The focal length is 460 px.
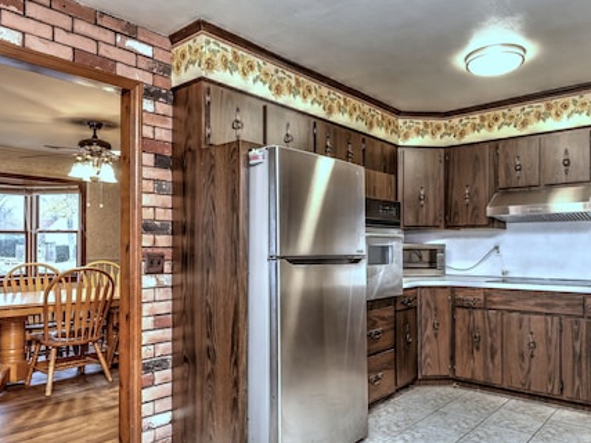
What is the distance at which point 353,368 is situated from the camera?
8.25 ft

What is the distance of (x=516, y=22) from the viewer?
7.94 ft

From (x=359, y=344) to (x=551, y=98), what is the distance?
249 centimetres

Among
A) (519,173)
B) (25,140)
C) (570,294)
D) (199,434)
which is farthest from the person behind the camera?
(25,140)

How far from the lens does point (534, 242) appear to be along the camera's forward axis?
3.71 m

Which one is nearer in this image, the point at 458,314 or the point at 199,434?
the point at 199,434

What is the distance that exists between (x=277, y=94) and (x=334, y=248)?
112 centimetres

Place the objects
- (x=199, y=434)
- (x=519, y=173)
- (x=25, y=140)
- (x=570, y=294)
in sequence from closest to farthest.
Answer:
1. (x=199, y=434)
2. (x=570, y=294)
3. (x=519, y=173)
4. (x=25, y=140)

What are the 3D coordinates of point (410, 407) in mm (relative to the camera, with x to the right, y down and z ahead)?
(812, 1313, 3085)

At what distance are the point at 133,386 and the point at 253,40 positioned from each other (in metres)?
2.05

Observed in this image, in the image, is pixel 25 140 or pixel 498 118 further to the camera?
pixel 25 140

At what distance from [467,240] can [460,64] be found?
1717mm

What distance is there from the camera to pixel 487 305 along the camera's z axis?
3365mm

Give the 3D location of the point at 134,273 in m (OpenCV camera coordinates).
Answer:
(-0.84, 0.28, 2.49)

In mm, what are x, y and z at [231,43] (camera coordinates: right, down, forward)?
(-351, -1002, 2692)

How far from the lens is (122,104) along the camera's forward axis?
8.68 feet

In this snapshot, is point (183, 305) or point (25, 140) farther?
point (25, 140)

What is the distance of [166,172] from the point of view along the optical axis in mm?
2678

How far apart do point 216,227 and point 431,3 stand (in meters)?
1.54

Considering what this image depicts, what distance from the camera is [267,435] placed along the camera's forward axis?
2.13m

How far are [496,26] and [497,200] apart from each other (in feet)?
5.09

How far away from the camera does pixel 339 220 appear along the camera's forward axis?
2.50 meters

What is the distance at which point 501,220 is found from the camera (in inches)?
148
